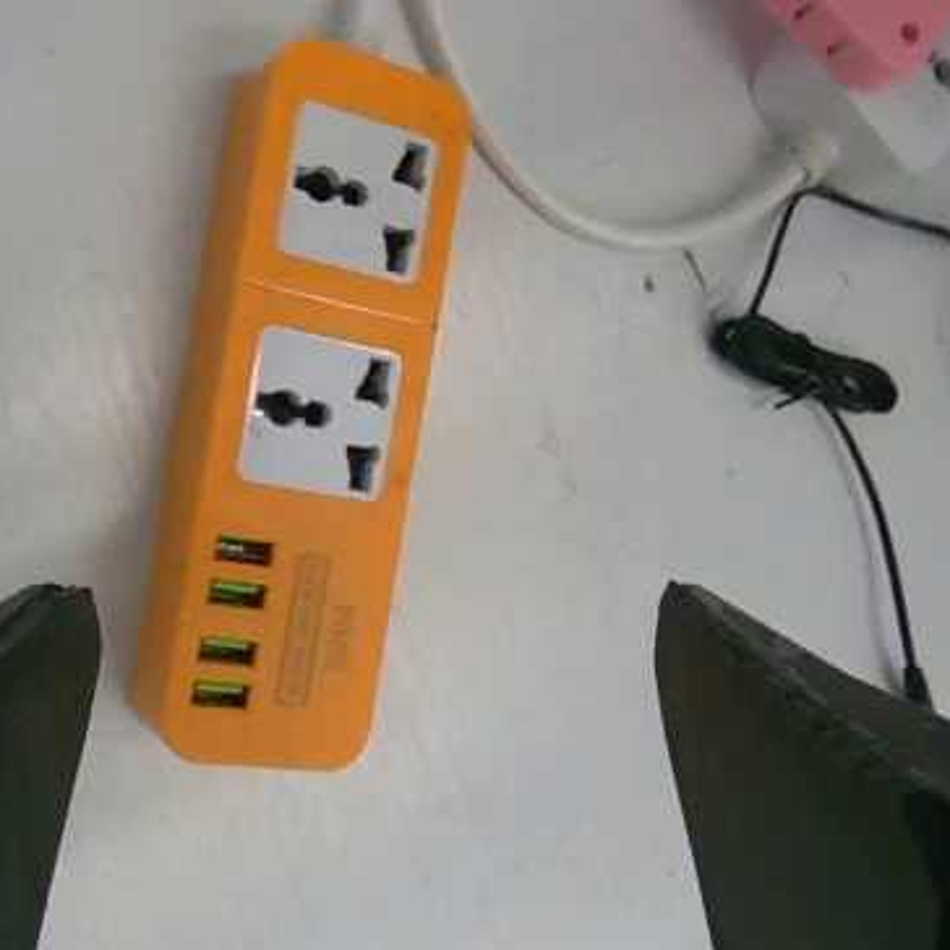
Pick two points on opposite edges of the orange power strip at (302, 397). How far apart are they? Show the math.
Physical size ≈ 15.7 cm
Edge pixels: (243, 763), (359, 54)
Apparent size = sqrt((359 - 243)^2 + (763 - 54)^2) = 718 px
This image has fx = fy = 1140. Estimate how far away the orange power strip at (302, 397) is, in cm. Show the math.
Distance from the camera = focal length * physical size / apparent size = 1140 * 15.7 / 718 = 24.9 cm
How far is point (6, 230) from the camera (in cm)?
25.1
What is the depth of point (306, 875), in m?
0.281
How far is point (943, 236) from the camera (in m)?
0.350
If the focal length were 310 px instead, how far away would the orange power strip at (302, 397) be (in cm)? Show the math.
Distance from the camera = focal length * physical size / apparent size = 310 * 15.7 / 718 = 6.8 cm
